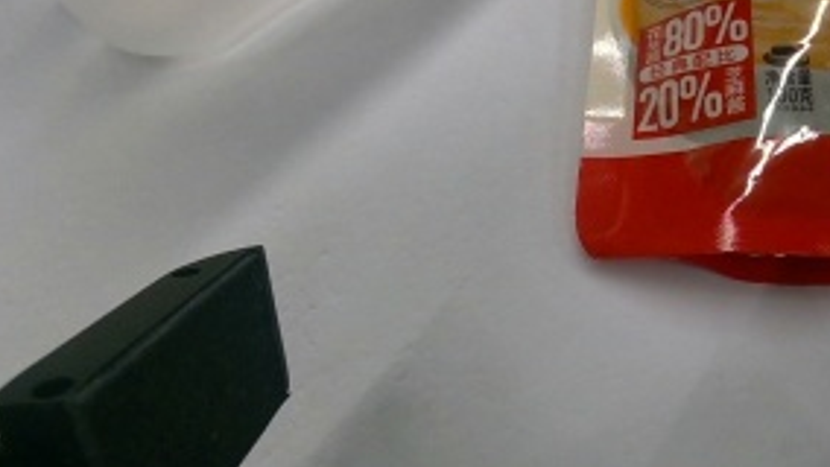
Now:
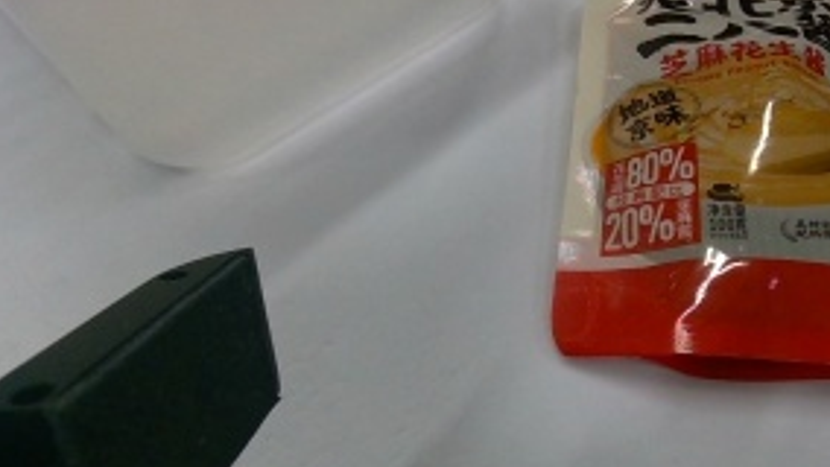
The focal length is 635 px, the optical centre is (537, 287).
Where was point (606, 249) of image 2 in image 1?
[640, 131]
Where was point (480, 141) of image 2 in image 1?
[491, 13]
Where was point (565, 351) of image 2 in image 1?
[592, 253]
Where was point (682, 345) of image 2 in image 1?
[730, 242]
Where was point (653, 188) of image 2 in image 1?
[696, 54]
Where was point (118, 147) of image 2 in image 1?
[87, 39]
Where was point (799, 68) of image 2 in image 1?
out of view
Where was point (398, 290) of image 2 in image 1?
[401, 189]
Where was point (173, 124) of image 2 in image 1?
[135, 3]
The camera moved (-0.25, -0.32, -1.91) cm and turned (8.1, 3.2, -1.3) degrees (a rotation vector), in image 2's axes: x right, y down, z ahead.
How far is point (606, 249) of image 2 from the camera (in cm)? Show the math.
Same point in image 1: (640, 131)
Lens distortion: small
With the camera's turn undone = (640, 131) rotated by (-8.1, -3.2, 1.3) degrees = (604, 226)
Shift in y = 226 − 249 = -23 px
Pixels from centre = 226 − 287 = -61 px
Depth = (focal length × move down − pixels from centre × move ahead) / shift = (635 × (-0.32) − (-61) × (-1.91)) / (-23) = (-203.2 − 116.51) / (-23) = -319.71 / (-23) = 13.9 cm
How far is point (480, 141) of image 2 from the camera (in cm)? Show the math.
Same point in image 1: (491, 13)
Lens distortion: small
With the camera's turn undone = (491, 13) rotated by (-8.1, -3.2, 1.3) degrees = (463, 112)
Shift in y = 112 − 141 = -29 px
Pixels from centre = 112 − 287 = -175 px
Depth = (focal length × move down − pixels from centre × move ahead) / shift = (635 × (-0.32) − (-175) × (-1.91)) / (-29) = (-203.2 − 334.25) / (-29) = -537.45 / (-29) = 18.5 cm
